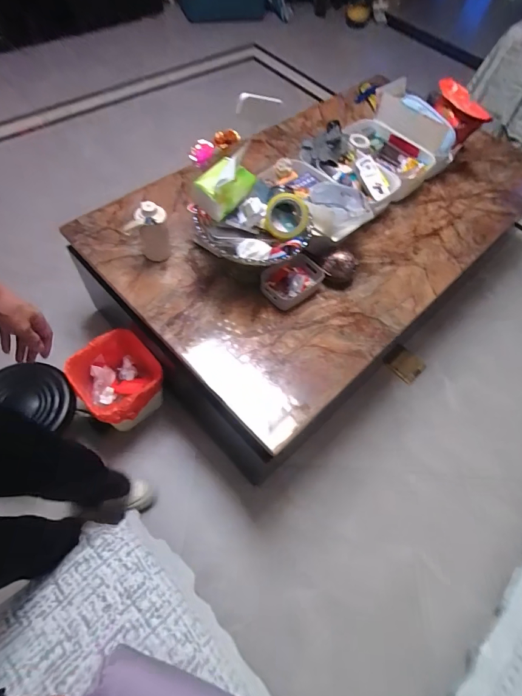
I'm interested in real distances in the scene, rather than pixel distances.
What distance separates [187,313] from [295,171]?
1.959 feet

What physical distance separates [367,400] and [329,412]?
15.7 cm

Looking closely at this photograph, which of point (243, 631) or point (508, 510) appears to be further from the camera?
point (508, 510)

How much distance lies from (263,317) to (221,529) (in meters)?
0.662

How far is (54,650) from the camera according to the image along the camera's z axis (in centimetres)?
64.5

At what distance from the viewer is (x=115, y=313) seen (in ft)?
4.919

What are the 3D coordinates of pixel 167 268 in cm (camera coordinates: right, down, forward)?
(-26.9, -22.9, 110.4)

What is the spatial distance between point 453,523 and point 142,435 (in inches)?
41.51

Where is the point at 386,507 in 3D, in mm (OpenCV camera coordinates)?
(409, 520, 1246)

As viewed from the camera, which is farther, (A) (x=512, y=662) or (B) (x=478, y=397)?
(B) (x=478, y=397)

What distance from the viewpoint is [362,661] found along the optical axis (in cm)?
103.8

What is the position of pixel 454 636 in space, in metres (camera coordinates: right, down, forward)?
(0.538, 0.801, 1.062)

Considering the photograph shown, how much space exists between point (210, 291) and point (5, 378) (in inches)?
26.10

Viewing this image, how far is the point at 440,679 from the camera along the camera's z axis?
102.6cm

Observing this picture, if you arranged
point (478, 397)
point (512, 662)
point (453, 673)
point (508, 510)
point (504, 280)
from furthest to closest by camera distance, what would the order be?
point (504, 280) > point (478, 397) > point (508, 510) > point (453, 673) > point (512, 662)

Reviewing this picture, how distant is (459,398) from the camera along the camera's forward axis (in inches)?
57.71

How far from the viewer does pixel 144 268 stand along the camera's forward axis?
1.099 m

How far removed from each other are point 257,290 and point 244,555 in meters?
0.773

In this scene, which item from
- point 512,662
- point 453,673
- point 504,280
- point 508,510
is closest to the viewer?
point 512,662

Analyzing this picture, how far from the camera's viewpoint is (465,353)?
5.149ft

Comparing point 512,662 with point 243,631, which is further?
point 243,631

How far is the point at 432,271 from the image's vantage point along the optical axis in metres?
1.185

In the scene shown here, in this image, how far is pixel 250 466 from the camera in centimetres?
124.3
